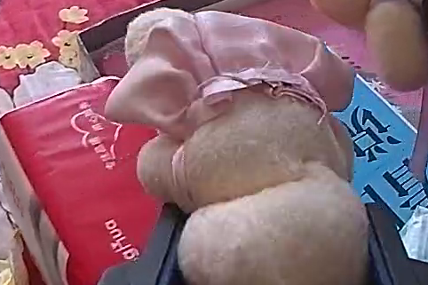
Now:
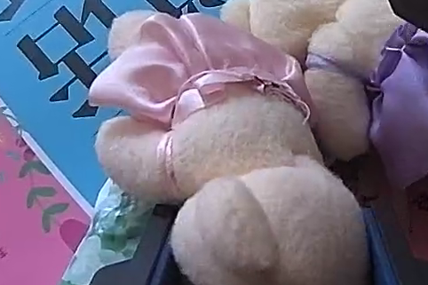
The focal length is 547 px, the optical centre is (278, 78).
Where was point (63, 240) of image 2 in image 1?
hidden
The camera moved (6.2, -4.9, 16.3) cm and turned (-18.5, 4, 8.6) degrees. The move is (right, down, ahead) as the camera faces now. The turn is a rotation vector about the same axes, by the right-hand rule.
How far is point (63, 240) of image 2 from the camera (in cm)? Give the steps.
In image 1: hidden, so can't triangulate
Depth ≈ 14.5 cm
